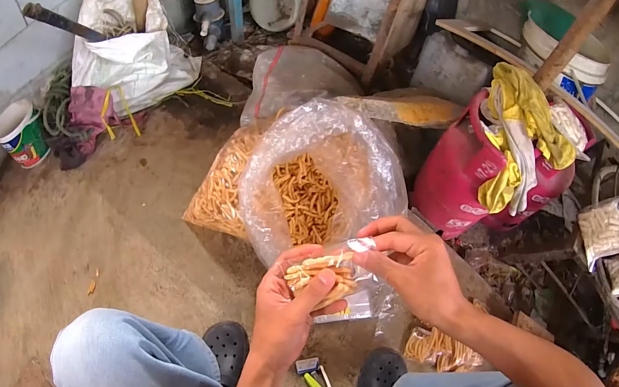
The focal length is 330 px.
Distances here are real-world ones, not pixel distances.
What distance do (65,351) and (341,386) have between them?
2.068 ft

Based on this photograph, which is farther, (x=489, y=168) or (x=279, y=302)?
(x=489, y=168)

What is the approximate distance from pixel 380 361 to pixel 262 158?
1.652 ft

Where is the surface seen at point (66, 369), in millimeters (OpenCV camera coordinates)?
(-226, 154, 204)

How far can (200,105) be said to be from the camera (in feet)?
3.29

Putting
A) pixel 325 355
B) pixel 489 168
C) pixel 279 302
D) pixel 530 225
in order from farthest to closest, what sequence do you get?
pixel 530 225
pixel 325 355
pixel 489 168
pixel 279 302

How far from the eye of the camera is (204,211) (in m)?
0.74

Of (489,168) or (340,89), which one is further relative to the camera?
(340,89)

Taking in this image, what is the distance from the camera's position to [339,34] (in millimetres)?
1325

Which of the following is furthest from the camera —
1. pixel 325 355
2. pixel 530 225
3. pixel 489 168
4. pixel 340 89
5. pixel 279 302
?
pixel 530 225

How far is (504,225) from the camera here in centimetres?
90.7

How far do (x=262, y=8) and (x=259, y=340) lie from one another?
4.513 ft

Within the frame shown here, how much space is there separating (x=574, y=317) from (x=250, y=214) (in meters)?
1.19

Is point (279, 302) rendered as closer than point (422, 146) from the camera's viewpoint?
Yes

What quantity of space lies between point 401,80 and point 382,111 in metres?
0.56

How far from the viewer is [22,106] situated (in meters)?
0.73

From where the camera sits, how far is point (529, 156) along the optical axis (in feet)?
1.89

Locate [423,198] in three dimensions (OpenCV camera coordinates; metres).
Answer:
(0.313, 0.007, 0.855)

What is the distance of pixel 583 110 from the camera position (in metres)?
0.60

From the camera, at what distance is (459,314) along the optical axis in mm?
270

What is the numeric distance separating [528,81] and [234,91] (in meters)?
0.88

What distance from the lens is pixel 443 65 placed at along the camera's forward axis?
1011 mm

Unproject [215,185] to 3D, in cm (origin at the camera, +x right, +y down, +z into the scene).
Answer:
(-21.0, -2.0, 70.5)
